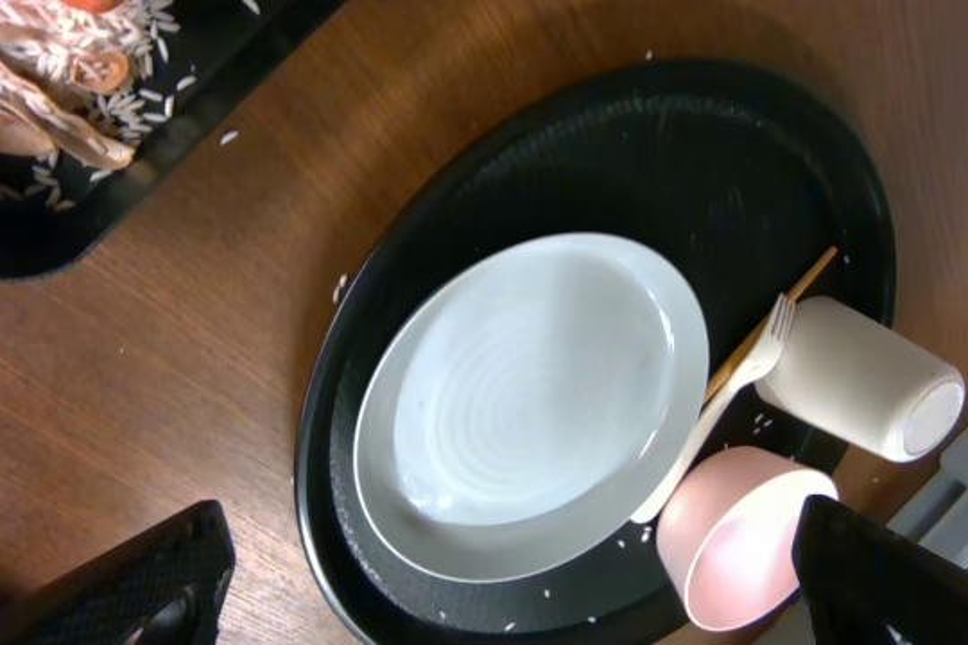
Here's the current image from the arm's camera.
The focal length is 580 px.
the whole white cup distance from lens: 31 centimeters
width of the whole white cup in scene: 6 centimeters
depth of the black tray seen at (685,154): 27 centimeters
